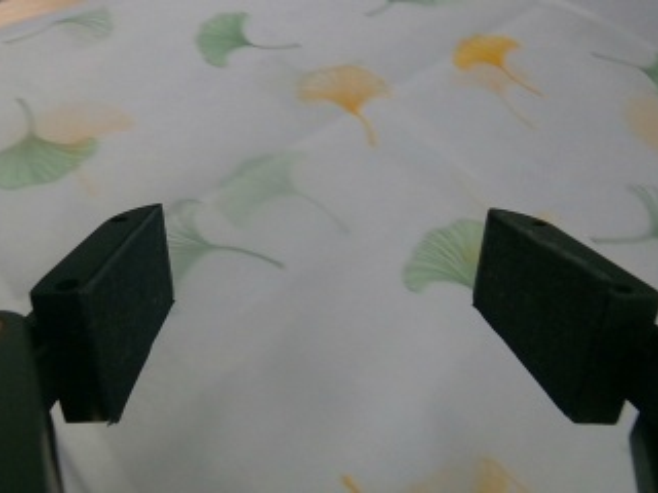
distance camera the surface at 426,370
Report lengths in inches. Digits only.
6.6

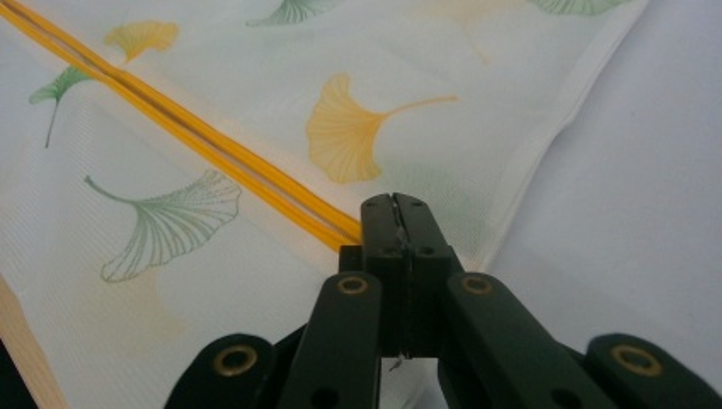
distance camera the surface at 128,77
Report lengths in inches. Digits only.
7.1

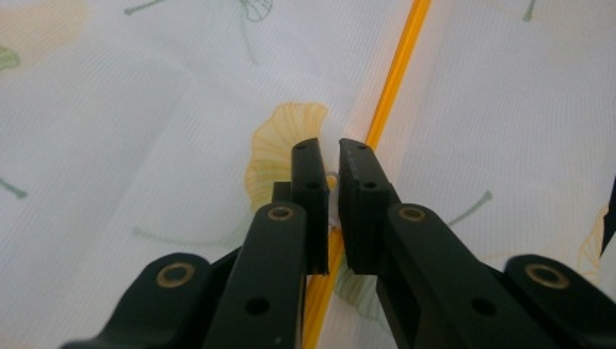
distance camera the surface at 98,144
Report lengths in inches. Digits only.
4.2

